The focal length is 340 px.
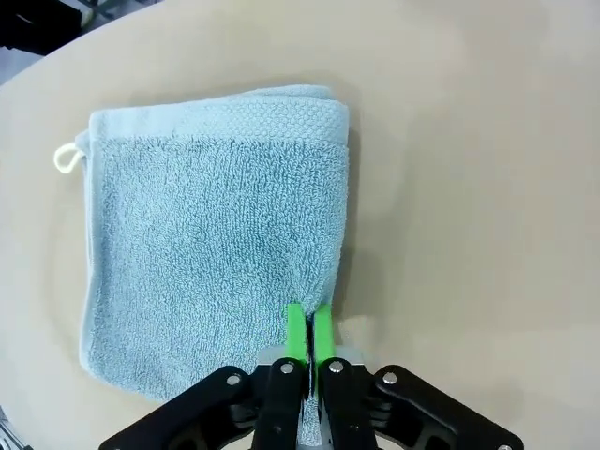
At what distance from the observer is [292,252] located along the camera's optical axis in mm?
145

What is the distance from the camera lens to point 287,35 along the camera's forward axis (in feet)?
0.505

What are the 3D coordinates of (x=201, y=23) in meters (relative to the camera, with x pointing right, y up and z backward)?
(-0.059, 0.122, -0.168)

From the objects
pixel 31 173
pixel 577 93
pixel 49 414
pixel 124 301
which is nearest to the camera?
pixel 577 93

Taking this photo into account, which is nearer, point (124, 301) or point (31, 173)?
point (124, 301)

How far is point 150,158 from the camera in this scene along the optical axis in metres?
0.157

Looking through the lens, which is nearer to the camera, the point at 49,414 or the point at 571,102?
the point at 571,102

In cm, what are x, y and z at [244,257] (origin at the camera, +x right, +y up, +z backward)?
(-2.6, -1.2, -15.2)

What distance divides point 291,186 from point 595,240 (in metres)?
0.149

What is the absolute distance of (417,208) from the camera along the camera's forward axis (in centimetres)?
14.7

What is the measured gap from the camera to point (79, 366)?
0.836 feet

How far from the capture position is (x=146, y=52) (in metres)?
0.182

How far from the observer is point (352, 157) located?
15.3 centimetres

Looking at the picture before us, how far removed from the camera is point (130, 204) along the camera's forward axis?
166 millimetres

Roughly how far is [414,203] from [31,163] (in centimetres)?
32.0

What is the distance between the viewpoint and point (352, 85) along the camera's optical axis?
148 mm

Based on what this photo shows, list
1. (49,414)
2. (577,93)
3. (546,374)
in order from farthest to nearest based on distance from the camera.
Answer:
(49,414)
(546,374)
(577,93)

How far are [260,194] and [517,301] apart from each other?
0.129m

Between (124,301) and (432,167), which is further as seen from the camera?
(124,301)

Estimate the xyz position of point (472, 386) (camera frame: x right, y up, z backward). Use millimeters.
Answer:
(88, -80, -148)

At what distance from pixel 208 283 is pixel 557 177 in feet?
0.568

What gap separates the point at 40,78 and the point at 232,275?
0.908 feet

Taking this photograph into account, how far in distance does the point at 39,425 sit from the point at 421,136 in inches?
23.65
